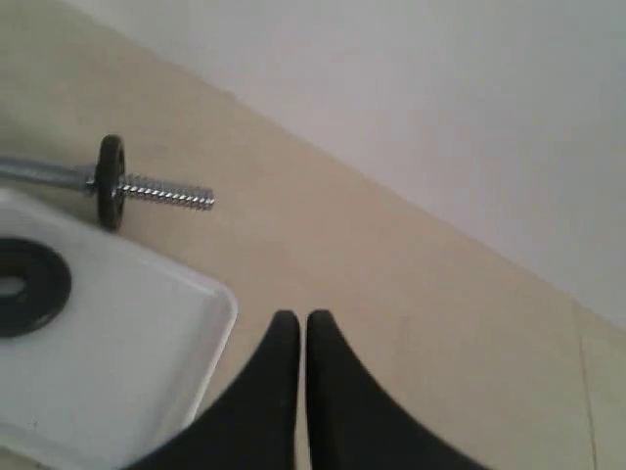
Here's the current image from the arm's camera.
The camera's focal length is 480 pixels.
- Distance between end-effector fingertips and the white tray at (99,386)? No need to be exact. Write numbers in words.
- thirty-two centimetres
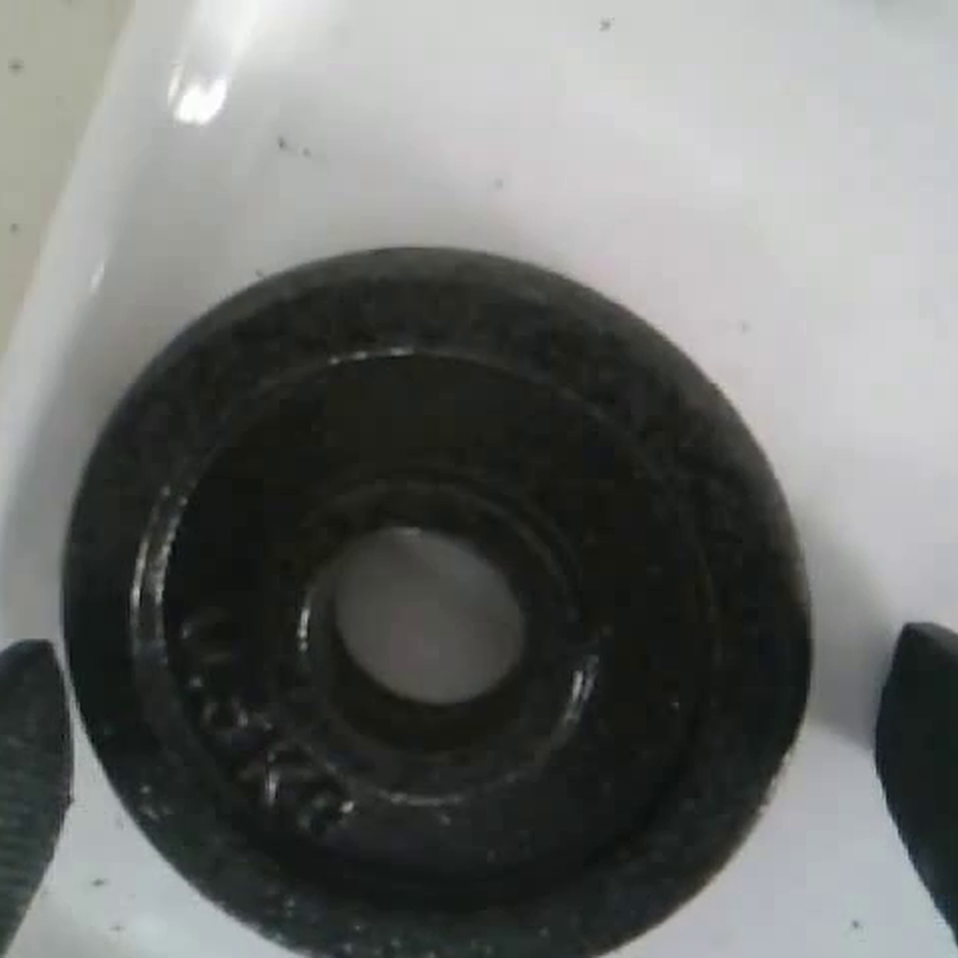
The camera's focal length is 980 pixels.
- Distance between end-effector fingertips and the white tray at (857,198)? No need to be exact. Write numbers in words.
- seven centimetres
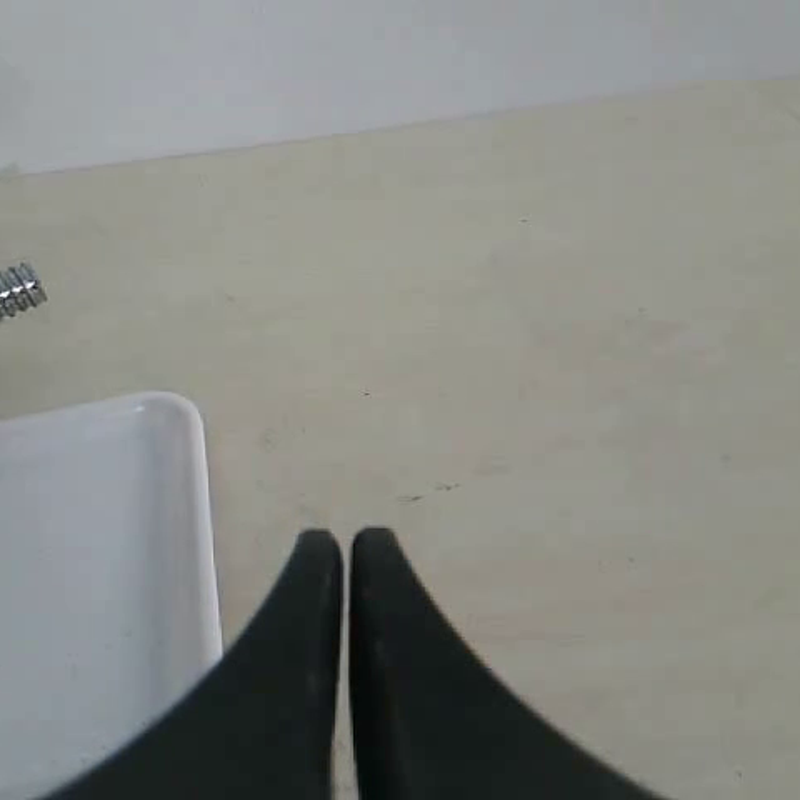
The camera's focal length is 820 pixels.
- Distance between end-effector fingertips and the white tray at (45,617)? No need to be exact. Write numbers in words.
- twenty-four centimetres
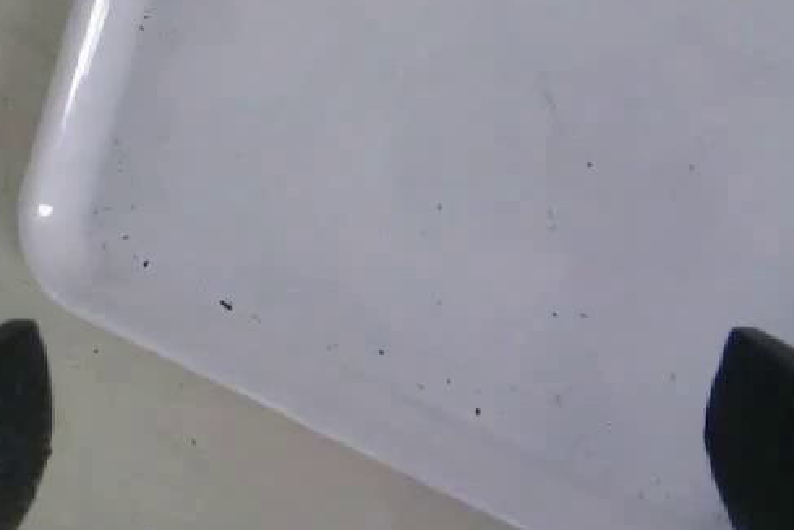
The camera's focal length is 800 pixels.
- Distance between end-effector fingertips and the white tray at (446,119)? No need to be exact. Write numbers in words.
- twelve centimetres
